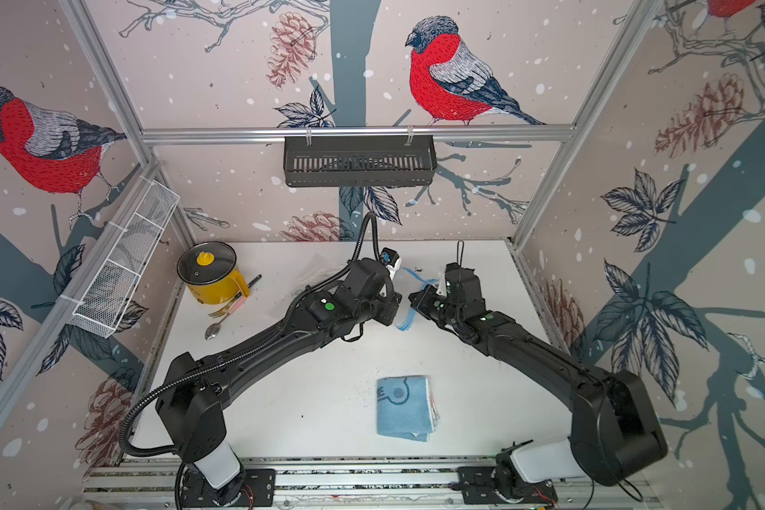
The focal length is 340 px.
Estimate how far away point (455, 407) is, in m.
0.86
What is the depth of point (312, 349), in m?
0.54
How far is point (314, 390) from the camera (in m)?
0.89
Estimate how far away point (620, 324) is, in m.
0.79
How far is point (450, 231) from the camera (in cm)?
124.8
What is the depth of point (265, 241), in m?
1.27
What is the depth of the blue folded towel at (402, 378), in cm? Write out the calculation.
Endpoints: (377, 378), (427, 377)
True size ≈ 12.8 cm
Size in the image = sqrt((427 - 377)^2 + (378 - 377)^2) = 50 px
Depth = focal length * true size / size in the image = 340 * 12.8 / 50 = 87.0 cm
